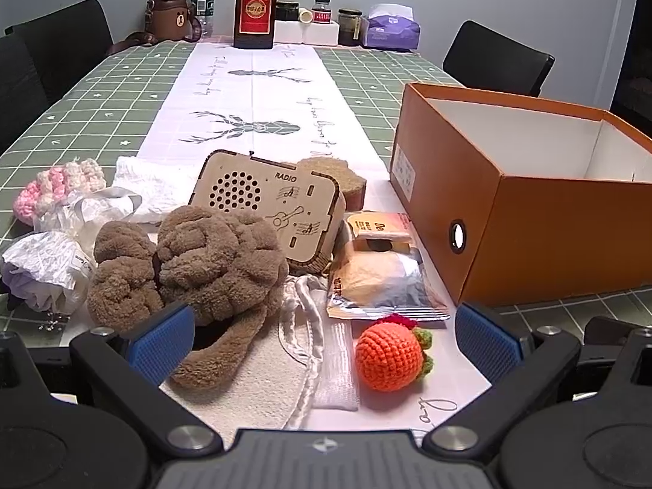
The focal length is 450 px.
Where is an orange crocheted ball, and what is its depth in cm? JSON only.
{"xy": [390, 354], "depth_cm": 24.5}
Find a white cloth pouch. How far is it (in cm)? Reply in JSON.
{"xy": [316, 340], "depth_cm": 27.6}
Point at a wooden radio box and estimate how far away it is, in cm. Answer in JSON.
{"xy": [273, 206], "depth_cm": 33.8}
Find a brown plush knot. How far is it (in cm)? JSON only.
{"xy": [201, 260], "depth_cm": 25.0}
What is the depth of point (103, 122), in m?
0.58
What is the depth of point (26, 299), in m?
0.26
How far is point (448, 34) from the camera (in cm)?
126.4
